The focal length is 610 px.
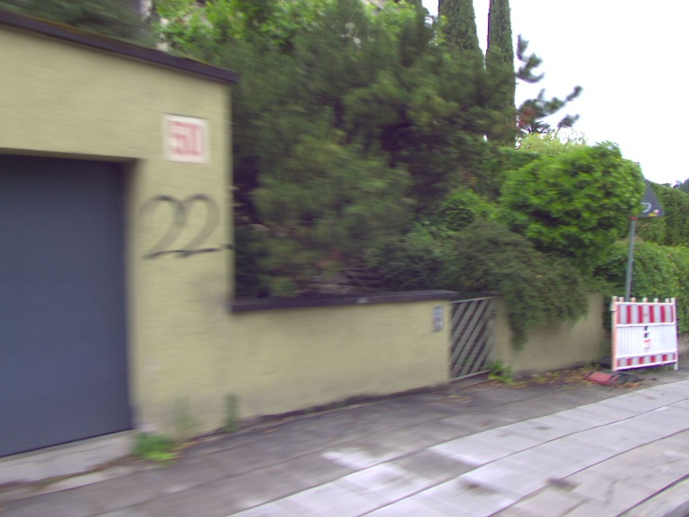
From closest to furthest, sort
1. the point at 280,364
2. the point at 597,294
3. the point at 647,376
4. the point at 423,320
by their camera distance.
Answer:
the point at 280,364 < the point at 423,320 < the point at 647,376 < the point at 597,294

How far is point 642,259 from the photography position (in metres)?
9.80

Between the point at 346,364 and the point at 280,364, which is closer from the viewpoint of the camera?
the point at 280,364

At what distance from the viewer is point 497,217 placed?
943 cm

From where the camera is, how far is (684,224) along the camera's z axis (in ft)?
46.5

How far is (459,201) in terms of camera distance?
10523 mm

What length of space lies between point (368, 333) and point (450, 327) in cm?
153

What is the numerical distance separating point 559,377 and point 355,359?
11.5 ft

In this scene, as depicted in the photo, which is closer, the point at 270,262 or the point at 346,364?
the point at 270,262

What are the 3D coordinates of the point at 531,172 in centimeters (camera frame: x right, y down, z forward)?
(261, -116, 890)

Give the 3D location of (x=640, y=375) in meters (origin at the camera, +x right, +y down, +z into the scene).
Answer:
(3.94, 1.51, 8.45)

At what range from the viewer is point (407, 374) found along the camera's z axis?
6.72 metres

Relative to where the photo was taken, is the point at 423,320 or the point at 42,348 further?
the point at 423,320

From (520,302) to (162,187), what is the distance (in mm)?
4830

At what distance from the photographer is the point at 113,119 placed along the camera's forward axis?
175 inches

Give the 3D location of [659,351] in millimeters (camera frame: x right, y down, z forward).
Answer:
(4681, 1341, 9473)

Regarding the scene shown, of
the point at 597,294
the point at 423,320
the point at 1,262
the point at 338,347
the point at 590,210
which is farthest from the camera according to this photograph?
the point at 597,294

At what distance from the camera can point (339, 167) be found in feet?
15.5

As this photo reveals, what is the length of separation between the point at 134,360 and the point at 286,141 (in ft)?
7.50

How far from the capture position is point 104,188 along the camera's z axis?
4683mm

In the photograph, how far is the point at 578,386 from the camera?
25.2 ft

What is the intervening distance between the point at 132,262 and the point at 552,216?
631 centimetres

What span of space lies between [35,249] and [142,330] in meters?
0.98
